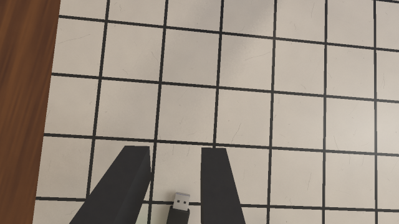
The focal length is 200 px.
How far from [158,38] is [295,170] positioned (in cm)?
16.9

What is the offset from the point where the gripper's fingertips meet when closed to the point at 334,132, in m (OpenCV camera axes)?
(0.136, -0.008, 0.080)

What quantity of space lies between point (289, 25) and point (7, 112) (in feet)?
0.840

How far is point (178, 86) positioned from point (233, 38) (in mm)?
67

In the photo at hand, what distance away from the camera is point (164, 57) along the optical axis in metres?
0.177

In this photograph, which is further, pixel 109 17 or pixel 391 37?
pixel 391 37

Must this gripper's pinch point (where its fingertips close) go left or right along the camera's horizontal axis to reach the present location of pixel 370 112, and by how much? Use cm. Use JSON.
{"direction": "right", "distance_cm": 17.3}

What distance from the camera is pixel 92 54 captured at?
17.2 cm

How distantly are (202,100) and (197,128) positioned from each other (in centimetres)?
2.5

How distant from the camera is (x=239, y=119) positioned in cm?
17.9

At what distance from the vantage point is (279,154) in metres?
0.179

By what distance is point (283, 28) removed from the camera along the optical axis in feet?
0.619

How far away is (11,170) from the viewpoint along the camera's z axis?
0.161 metres

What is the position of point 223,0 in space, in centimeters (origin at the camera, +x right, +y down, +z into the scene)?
(2.3, -10.3, 18.6)

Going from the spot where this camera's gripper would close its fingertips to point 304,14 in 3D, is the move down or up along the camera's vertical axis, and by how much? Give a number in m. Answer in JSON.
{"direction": "up", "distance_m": 0.120}

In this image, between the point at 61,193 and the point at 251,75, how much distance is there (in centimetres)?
18.8

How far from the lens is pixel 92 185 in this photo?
0.539 ft

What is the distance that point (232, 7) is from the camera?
7.33 inches

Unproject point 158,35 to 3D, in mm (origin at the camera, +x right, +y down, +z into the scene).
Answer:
(-36, -68, 178)

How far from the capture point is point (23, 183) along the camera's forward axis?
0.161m

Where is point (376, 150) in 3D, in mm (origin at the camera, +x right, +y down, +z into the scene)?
(165, 36, 187)

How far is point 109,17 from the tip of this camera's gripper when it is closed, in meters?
0.146

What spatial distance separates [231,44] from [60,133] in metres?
0.164
